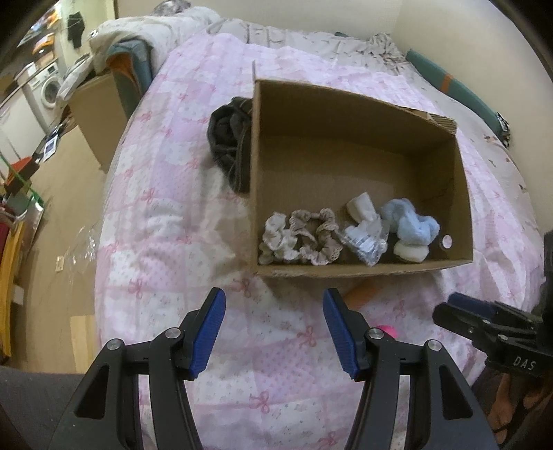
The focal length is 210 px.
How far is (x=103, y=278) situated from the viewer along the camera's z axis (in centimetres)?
21.4

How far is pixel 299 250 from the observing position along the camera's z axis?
0.249 m

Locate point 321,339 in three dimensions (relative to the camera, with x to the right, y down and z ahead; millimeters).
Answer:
(50, 112, 206)

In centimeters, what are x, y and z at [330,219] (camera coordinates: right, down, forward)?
(7.0, -2.0, 25.6)

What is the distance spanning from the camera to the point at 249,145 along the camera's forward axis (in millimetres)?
267

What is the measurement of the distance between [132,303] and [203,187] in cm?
17.8

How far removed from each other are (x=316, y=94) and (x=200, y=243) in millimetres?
211

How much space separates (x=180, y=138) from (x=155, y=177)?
0.323 feet

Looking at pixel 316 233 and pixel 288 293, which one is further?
pixel 316 233

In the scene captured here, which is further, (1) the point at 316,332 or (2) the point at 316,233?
(2) the point at 316,233

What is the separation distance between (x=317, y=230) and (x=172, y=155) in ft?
0.805

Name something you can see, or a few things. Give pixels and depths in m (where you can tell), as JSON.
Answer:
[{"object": "pink quilt", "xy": [166, 214], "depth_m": 0.247}, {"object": "cardboard box", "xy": [359, 268]}]

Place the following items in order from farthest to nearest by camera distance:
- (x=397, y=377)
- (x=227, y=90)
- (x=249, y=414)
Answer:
(x=227, y=90)
(x=249, y=414)
(x=397, y=377)

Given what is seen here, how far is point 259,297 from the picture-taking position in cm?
21.7

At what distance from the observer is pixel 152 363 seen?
5.6cm

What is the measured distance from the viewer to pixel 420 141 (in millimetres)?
239

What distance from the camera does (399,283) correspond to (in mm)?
237

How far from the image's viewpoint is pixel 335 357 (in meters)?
0.197
